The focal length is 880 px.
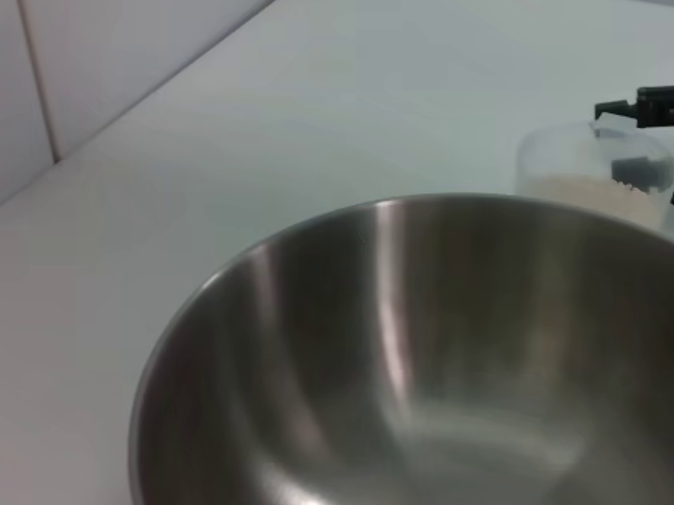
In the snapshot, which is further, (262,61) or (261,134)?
(262,61)

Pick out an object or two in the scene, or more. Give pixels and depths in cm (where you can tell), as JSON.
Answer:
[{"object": "cup", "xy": [587, 173]}, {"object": "bowl", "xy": [472, 399], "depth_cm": 36.5}]

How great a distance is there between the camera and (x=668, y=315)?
332mm

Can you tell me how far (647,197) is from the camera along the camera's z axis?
411 mm

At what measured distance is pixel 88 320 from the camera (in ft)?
1.388

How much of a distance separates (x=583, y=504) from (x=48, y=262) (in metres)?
0.284

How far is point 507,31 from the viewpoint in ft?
2.217

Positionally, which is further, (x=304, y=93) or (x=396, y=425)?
(x=304, y=93)

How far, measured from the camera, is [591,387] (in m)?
0.352

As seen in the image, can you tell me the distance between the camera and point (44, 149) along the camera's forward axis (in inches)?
20.31

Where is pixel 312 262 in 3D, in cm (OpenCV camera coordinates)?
(-0.9, 0.4, 33.4)

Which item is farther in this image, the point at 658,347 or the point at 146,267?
the point at 146,267

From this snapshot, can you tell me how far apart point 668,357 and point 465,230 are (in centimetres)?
9.0

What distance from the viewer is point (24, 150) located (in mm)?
501

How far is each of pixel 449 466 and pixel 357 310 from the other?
7.1 cm

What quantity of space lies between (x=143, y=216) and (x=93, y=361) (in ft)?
0.366

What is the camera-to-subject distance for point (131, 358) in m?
0.404

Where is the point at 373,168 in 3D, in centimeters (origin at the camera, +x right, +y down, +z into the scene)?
(2.2, -5.0, 52.8)
